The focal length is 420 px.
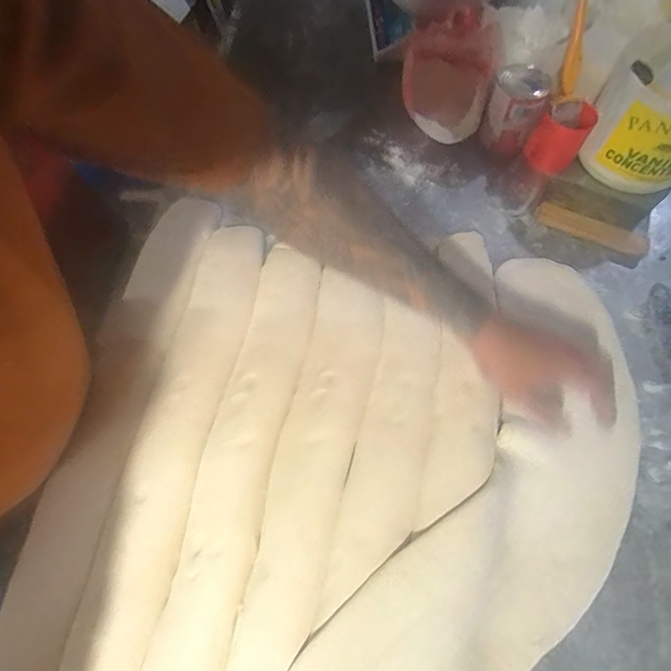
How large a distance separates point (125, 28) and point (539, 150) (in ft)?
1.851

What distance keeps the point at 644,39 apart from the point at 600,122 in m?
0.099

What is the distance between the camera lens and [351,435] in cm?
47.0

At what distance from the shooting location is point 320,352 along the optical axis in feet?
1.624

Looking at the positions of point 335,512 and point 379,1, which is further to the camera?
point 379,1

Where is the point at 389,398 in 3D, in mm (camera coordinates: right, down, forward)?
(62, 71, 480)

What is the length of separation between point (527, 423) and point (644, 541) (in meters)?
0.165

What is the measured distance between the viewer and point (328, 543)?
0.431 metres

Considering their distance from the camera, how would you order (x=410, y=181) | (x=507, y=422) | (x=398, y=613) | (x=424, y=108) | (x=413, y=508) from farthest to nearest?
1. (x=424, y=108)
2. (x=410, y=181)
3. (x=507, y=422)
4. (x=413, y=508)
5. (x=398, y=613)

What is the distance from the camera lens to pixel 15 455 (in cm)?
33.6

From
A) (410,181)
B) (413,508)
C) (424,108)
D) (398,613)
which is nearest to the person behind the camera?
(398,613)

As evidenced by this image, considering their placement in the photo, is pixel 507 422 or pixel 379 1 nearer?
pixel 507 422

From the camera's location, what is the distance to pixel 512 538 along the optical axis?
0.435 metres

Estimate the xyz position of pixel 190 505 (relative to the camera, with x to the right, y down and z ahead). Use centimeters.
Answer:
(-14.9, 17.5, 44.8)

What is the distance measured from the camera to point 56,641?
40.1 centimetres

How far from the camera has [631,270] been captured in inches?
22.28

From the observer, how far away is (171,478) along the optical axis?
45.6 centimetres

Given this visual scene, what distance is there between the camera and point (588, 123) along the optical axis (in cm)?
56.5

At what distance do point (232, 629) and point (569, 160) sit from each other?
2.327ft

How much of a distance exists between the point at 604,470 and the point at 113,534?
0.518m

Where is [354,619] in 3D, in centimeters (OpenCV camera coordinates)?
(1.8, 26.0, 39.7)

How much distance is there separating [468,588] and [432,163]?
0.554 meters
